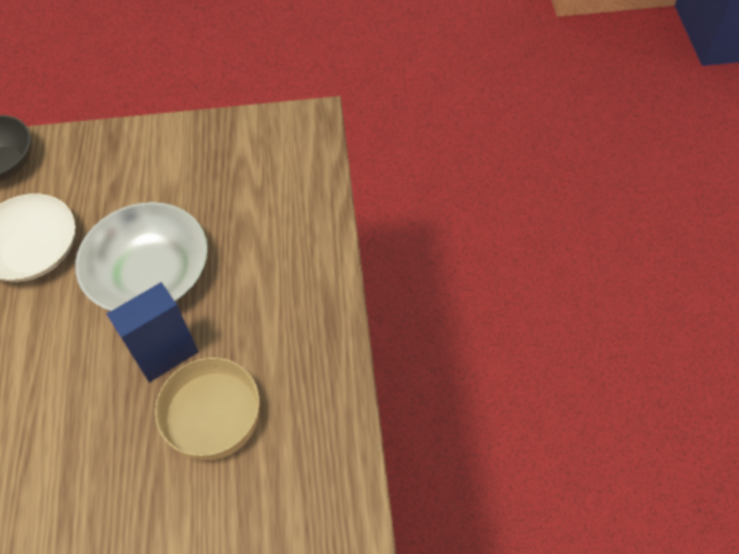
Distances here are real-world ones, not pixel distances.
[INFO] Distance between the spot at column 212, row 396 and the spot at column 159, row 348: 8 centimetres
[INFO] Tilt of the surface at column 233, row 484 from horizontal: 0 deg
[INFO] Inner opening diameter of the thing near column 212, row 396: 11 centimetres
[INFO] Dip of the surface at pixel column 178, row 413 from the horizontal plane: 0 deg
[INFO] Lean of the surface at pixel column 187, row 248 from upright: 54 deg
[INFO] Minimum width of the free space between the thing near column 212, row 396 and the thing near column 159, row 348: 2 centimetres
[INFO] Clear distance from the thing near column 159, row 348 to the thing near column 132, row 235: 2 centimetres
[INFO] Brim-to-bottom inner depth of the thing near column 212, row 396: 3 centimetres
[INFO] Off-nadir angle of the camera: 31 deg
